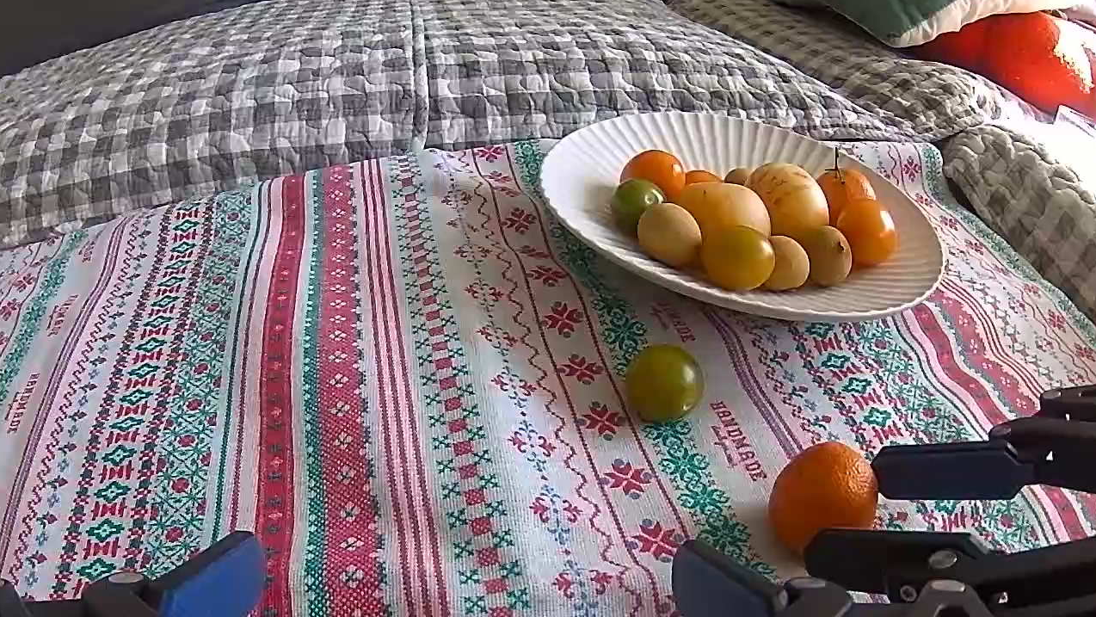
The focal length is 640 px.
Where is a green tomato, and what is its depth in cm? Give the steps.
Location: (661, 377)
Opposite edges: (664, 345), (664, 421)
Size in the image = 421 − 345 = 76 px
Real size ≈ 2.8 cm
Depth = focal length × real size / size in the image = 640 × 2.8 / 76 = 23.6 cm
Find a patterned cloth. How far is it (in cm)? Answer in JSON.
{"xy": [375, 366], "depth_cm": 25.3}
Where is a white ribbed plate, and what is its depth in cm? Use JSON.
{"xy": [581, 171], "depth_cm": 31.9}
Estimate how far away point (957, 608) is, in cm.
7.2
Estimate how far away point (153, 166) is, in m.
0.37
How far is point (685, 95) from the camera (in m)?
0.40
